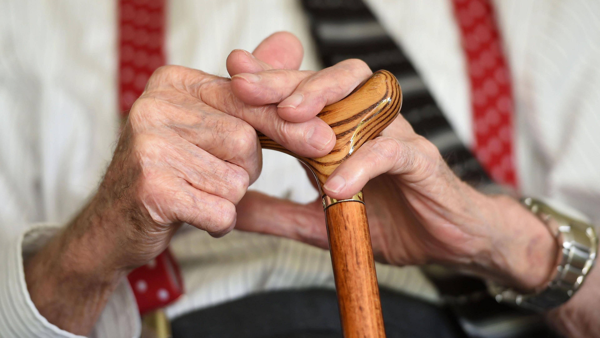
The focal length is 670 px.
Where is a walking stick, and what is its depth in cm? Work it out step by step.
Location: (352, 211)
Edge pixels: (352, 337), (359, 86)
Span in the image = √((359 − 352)² + (337 − 86)²) = 251 px
Actual span ≈ 14.5 cm
Distance from the camera = focal length × actual span / span in the image = 670 × 14.5 / 251 = 38.7 cm
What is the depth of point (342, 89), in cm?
40.9
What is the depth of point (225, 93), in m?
0.412
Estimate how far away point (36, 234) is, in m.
0.500
